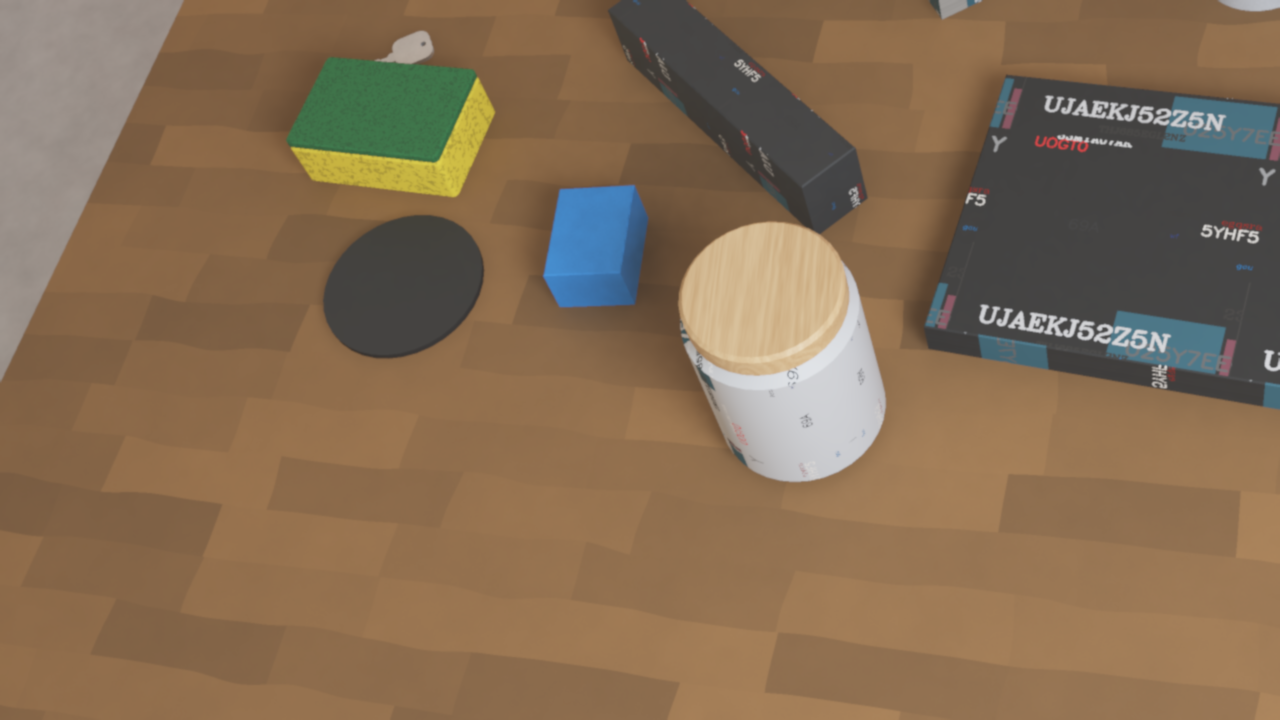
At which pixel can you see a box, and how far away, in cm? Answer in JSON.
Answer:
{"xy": [743, 109], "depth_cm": 94.5}

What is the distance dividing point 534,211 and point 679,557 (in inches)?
9.82

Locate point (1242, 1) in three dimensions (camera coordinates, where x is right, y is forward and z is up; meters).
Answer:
(0.333, 0.947, 0.198)

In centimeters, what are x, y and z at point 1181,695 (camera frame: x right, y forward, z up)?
(24.1, 76.2, -14.9)

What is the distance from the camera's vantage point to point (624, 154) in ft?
3.319

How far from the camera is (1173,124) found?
35.28 inches

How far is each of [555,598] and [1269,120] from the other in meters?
0.441

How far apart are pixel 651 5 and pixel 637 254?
156 mm

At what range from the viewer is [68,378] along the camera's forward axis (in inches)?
40.57

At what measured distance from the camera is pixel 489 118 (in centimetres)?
104.8

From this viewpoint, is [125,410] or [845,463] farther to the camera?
[125,410]

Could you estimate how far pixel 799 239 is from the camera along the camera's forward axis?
2.628ft

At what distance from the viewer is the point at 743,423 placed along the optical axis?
0.822 meters

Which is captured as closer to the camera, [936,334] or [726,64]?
[936,334]

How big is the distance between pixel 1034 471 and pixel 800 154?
0.212 metres

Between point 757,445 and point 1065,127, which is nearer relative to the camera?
point 757,445

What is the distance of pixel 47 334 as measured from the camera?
41.50 inches

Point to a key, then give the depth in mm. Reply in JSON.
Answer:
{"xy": [411, 49], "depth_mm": 1100}

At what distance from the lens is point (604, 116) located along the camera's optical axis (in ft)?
3.384
